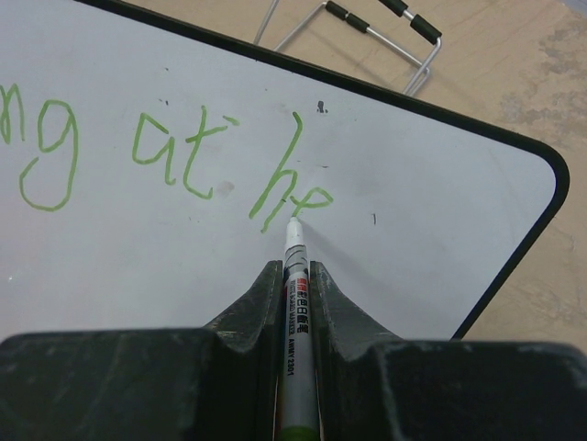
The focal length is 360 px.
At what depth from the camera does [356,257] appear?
0.200m

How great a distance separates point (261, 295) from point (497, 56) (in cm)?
41.8

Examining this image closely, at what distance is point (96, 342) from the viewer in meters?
0.033

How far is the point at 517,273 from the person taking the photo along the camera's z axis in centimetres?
33.9

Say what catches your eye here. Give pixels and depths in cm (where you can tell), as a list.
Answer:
- wire stand (367, 28)
- white marker (295, 277): 13.2 cm
- board (138, 258): 22.3 cm

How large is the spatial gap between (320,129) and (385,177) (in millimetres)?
40

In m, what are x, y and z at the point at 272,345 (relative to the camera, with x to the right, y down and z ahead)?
(-0.006, 0.027, 0.083)

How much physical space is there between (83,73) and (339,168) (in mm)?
135

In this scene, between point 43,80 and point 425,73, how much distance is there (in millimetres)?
350

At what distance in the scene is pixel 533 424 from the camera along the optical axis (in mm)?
29

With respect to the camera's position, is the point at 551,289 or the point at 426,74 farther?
the point at 426,74

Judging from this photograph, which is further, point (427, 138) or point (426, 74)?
point (426, 74)

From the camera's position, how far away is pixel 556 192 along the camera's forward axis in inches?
6.59

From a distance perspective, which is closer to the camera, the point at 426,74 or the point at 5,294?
the point at 5,294

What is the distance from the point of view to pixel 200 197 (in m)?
0.198

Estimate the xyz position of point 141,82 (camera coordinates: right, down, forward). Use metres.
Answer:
(-0.077, -0.070, 0.173)

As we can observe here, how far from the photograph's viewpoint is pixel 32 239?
0.233 m

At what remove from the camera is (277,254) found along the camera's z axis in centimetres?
20.6
